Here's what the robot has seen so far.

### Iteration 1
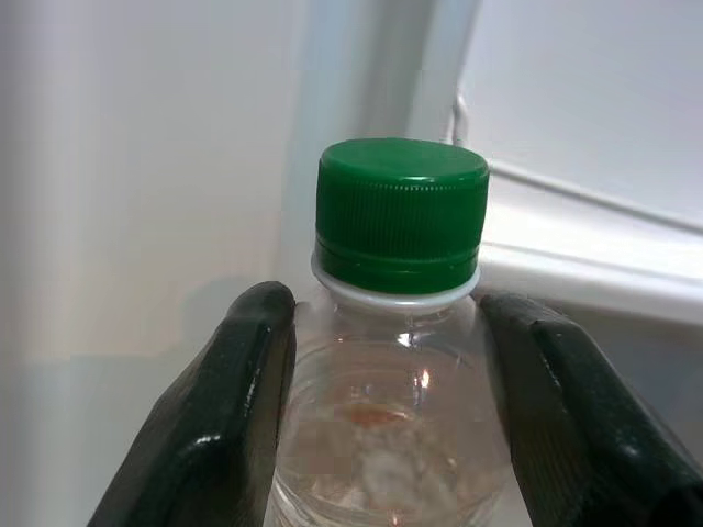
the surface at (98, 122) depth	0.15 m.
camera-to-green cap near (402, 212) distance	0.07 m.
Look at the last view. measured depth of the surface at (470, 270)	0.08 m.
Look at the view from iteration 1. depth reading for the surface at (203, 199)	0.16 m.

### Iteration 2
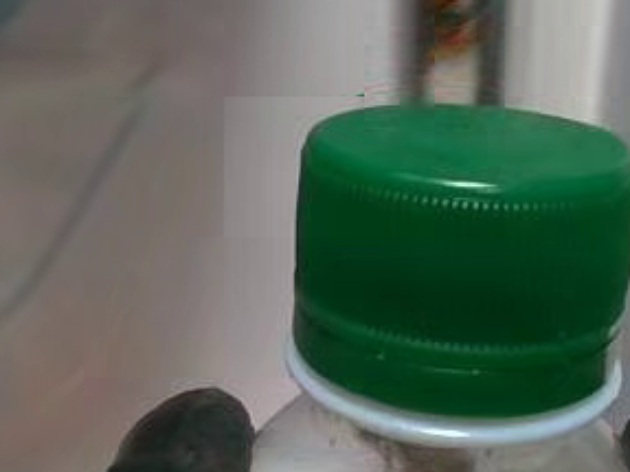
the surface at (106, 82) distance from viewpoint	0.34 m.
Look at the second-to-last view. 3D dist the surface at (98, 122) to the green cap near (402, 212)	0.13 m.
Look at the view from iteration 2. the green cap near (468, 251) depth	0.07 m.
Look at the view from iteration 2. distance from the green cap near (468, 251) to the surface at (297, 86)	0.25 m.
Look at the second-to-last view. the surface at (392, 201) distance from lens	0.07 m.
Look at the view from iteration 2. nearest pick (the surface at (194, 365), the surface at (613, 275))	The surface at (613, 275).
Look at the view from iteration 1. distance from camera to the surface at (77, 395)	0.18 m.
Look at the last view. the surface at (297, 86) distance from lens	0.31 m.
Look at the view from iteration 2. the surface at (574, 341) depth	0.07 m.
